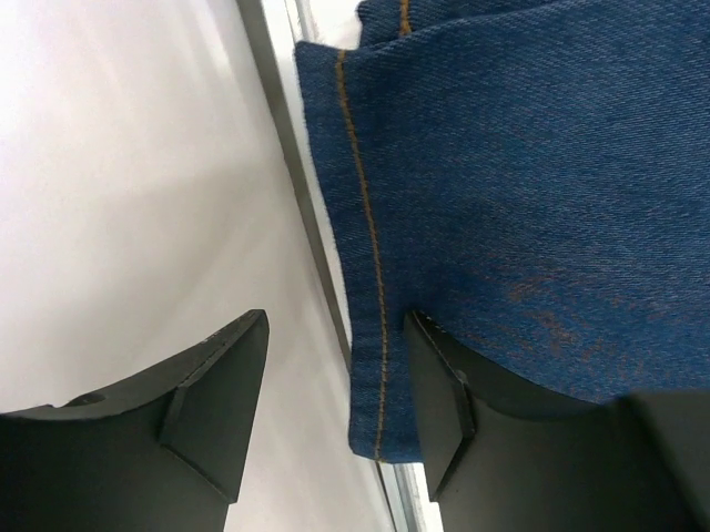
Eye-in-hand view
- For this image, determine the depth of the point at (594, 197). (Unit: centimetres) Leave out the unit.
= 11.3
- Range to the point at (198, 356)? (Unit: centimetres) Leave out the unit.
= 10.0
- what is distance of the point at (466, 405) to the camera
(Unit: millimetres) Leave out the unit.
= 75
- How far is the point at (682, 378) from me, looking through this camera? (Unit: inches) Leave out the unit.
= 5.3
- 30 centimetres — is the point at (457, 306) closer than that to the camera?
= Yes
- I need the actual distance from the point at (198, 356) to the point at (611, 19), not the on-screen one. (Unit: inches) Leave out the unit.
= 4.7
